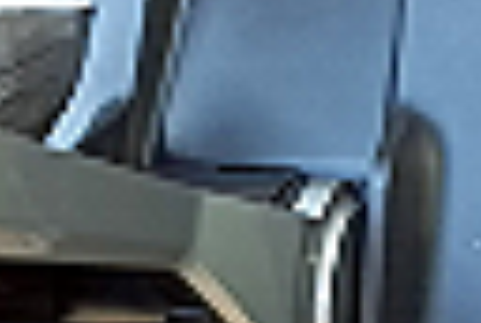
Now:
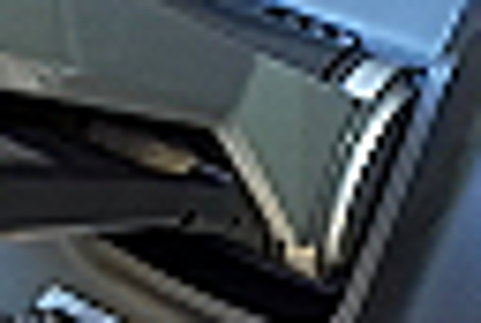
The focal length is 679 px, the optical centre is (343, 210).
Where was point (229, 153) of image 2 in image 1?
[196, 289]
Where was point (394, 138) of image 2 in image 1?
[354, 247]
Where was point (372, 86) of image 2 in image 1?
[319, 203]
